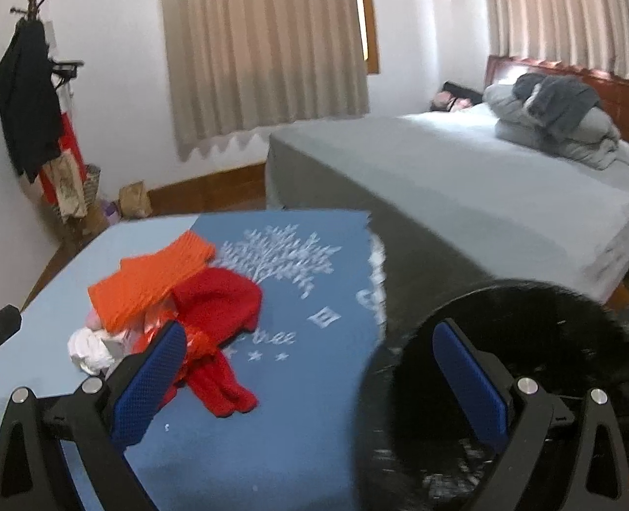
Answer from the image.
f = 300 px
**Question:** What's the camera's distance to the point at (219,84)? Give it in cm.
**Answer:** 173.4 cm

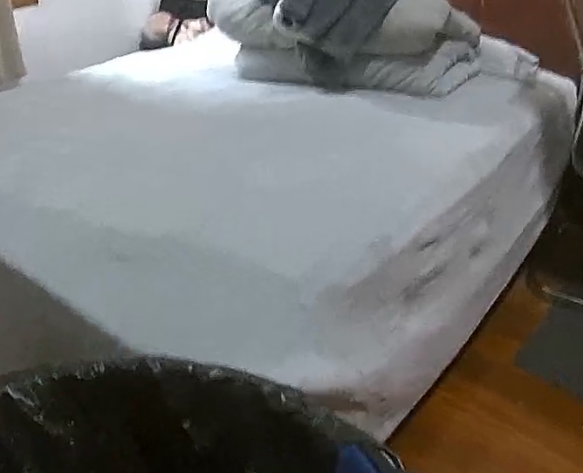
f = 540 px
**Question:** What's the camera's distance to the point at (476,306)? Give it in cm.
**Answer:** 98.4 cm

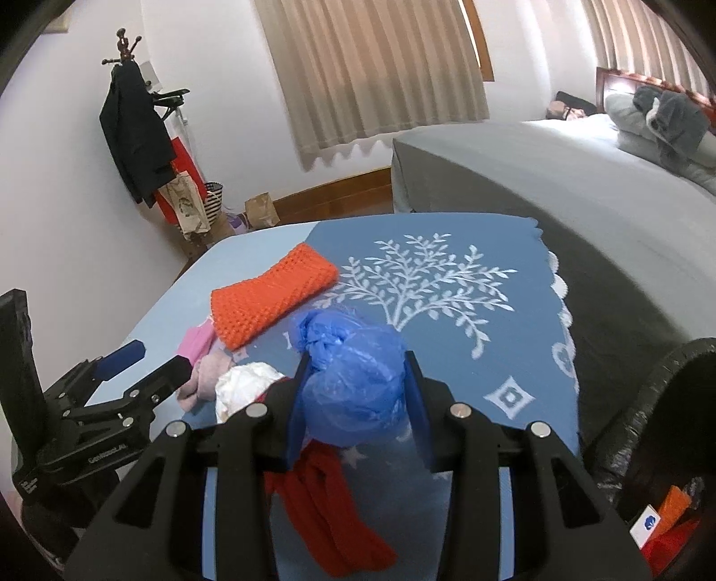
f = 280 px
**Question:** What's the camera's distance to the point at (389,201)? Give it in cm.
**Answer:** 194.9 cm

